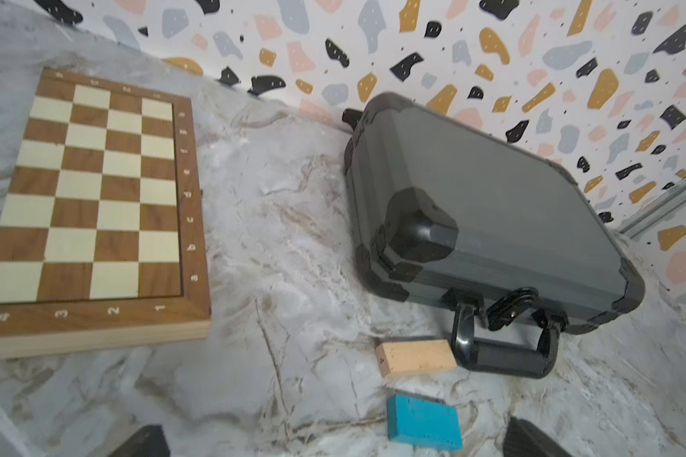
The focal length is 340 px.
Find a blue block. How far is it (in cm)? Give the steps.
Position in the image: (425, 423)
Edges: (387, 416), (460, 431)
Span in pixels = sqrt((460 - 387)^2 + (431 - 416)^2) = 75 px
Physical span ≈ 6.2 cm
Distance from the camera = focal length * physical span / span in pixels = 340 * 6.2 / 75 = 28.1 cm
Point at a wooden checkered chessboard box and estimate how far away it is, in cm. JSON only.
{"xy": [97, 272], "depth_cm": 22.1}
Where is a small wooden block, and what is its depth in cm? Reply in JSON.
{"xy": [418, 357], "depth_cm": 30.4}
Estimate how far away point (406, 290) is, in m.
0.330
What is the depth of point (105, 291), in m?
0.216
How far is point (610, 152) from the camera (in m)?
0.611
